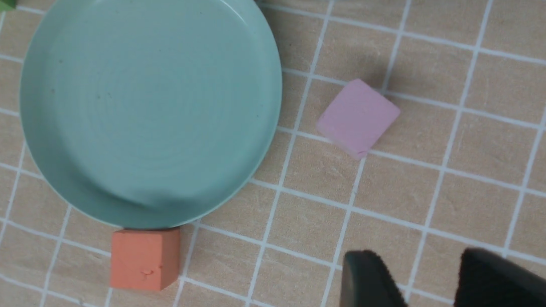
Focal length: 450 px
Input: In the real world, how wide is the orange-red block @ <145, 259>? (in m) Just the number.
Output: 0.047
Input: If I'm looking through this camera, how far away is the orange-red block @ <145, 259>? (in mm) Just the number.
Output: 290
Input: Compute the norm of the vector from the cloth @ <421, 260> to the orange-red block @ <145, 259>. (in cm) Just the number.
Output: 17.6
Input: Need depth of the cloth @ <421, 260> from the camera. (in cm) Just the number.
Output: 29.1
